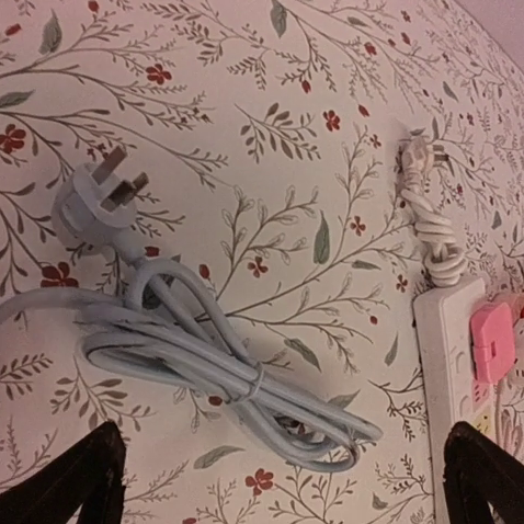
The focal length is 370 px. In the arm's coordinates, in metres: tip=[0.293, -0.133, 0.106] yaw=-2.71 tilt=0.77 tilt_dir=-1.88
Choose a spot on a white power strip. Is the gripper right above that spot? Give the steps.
White power strip: pixel (456, 399)
Spot straight below the gripper: (176, 381)
Gap right in the image ≈ 0.220 m
Gap up in the image ≈ -0.044 m
Image right, in the arm's axes = (cos(yaw), sin(yaw)) = (cos(-2.71), sin(-2.71)) = (-0.908, -0.418)
Image up, in the arm's axes = (-sin(yaw), cos(yaw)) = (0.418, -0.908)
Move = gap right · image right + gap up · image up = 0.220 · (-0.908, -0.418) + (-0.044) · (0.418, -0.908) = (-0.218, -0.052) m
Target = tip + move = (0.293, -0.133) + (-0.218, -0.052) = (0.075, -0.185) m
Distance to move = √((-0.218)² + (-0.052)²) = 0.224 m
Lined up (within 0.02 m)? 0.224 ≥ 0.02, so no
